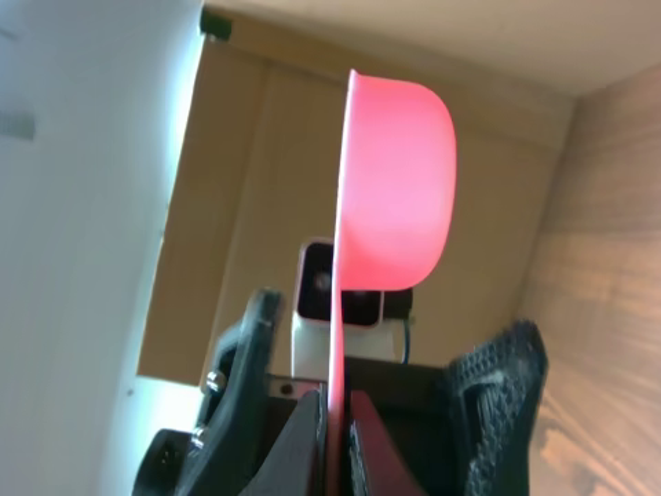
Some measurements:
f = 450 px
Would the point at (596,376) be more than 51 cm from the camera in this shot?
Yes
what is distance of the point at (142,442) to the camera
Somewhere near 263.0 cm.
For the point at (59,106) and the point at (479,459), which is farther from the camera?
The point at (59,106) is further away.
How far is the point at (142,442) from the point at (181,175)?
approx 229.9 cm
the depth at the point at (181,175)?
It's 90.8 cm away.
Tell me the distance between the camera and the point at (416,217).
Roughly 11.8 cm.
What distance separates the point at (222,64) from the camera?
The camera is 87.5 cm from the point at (222,64).
